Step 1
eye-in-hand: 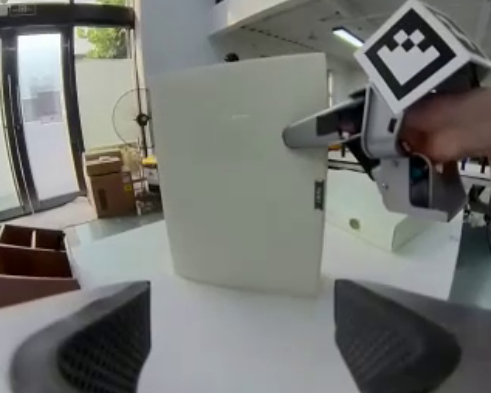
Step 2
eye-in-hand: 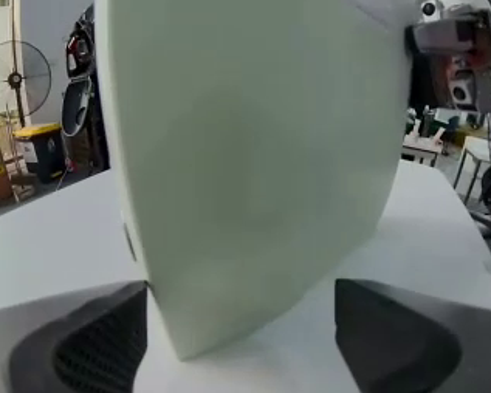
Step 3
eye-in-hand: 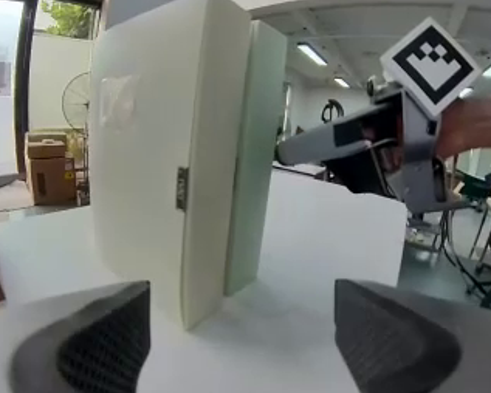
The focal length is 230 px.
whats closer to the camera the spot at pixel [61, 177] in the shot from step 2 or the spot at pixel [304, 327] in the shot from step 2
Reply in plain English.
In the comparison between the spot at pixel [61, 177] in the shot from step 2 and the spot at pixel [304, 327] in the shot from step 2, the closer to the camera is the spot at pixel [304, 327] in the shot from step 2.
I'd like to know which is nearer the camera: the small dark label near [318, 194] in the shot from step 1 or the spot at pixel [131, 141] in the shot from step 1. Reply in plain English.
Looking at the small dark label near [318, 194] in the shot from step 1 and the spot at pixel [131, 141] in the shot from step 1, the camera sits closer to the small dark label near [318, 194] in the shot from step 1.
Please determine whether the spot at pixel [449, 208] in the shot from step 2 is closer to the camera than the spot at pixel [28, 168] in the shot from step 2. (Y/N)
Y
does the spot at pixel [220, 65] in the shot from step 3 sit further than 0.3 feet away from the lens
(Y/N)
Y
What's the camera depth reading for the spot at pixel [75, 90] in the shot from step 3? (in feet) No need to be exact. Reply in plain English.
The spot at pixel [75, 90] in the shot from step 3 lies at roughly 8 feet from the camera.
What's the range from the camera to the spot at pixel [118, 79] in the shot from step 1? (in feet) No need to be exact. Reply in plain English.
The spot at pixel [118, 79] in the shot from step 1 lies at roughly 9 feet from the camera.
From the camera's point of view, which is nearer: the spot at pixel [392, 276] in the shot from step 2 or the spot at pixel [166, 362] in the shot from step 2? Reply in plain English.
Of the spot at pixel [392, 276] in the shot from step 2 and the spot at pixel [166, 362] in the shot from step 2, the shallower in depth is the spot at pixel [166, 362] in the shot from step 2.
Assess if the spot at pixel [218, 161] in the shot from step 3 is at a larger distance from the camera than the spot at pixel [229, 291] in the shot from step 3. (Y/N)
N
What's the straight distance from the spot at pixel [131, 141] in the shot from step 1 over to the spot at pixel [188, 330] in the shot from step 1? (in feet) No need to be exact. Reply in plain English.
The direct distance between the spot at pixel [131, 141] in the shot from step 1 and the spot at pixel [188, 330] in the shot from step 1 works out to 11 feet.
